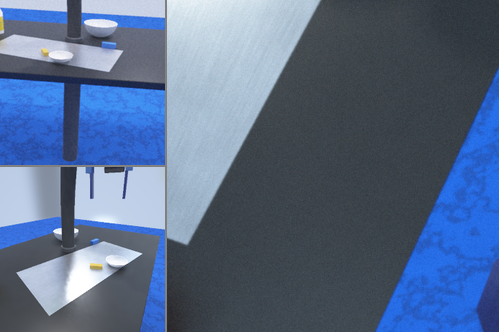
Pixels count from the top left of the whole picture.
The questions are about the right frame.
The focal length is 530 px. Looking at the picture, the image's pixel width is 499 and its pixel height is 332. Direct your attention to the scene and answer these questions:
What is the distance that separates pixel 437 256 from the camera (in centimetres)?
152.1

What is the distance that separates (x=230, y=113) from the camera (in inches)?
15.99

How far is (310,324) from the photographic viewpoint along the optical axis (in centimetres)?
54.9

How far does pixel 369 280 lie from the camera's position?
52.0 cm

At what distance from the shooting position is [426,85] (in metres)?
0.41

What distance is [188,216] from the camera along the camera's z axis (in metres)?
0.46

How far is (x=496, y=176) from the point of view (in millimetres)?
1383

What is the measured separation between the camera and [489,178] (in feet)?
4.55

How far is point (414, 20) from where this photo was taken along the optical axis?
0.38 meters
